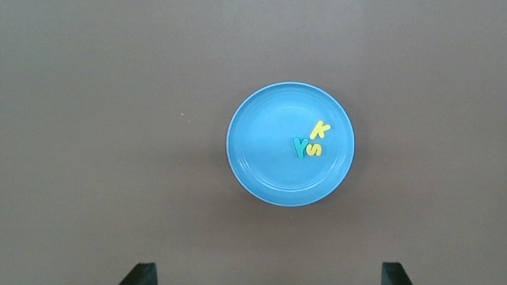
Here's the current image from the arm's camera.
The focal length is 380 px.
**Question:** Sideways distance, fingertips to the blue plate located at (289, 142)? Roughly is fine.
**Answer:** right 2 millimetres

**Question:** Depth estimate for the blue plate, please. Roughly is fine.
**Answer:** 612 millimetres

